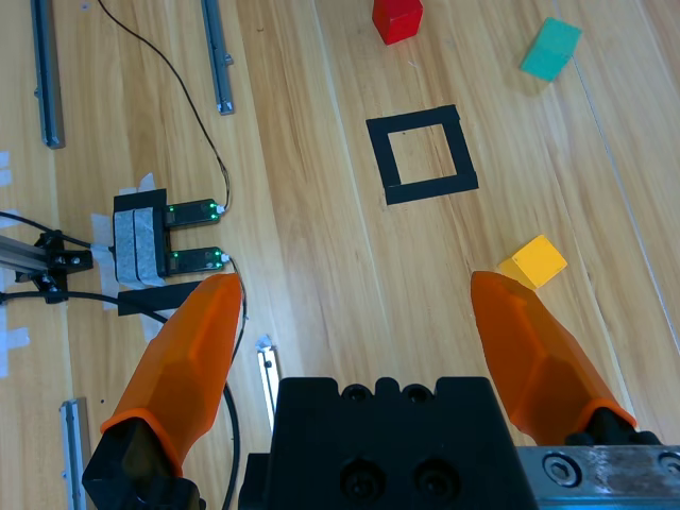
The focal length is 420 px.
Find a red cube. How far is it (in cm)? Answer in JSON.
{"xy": [397, 18], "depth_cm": 44.4}
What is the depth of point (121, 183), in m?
0.445
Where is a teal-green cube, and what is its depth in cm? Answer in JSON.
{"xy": [550, 52], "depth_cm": 44.0}
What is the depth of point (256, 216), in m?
0.440
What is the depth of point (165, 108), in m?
0.462
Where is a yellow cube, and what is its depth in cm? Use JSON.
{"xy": [537, 262], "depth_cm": 39.3}
